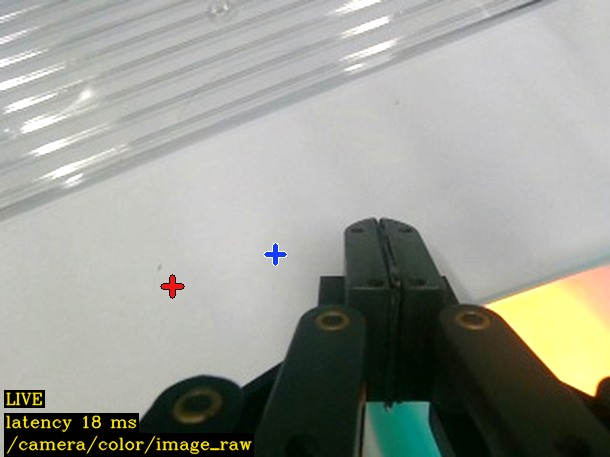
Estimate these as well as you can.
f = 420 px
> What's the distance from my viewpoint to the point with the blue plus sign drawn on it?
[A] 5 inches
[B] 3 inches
A
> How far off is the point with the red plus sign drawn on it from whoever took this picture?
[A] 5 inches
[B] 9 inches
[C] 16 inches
A
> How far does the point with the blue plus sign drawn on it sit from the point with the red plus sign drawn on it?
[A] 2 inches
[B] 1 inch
B
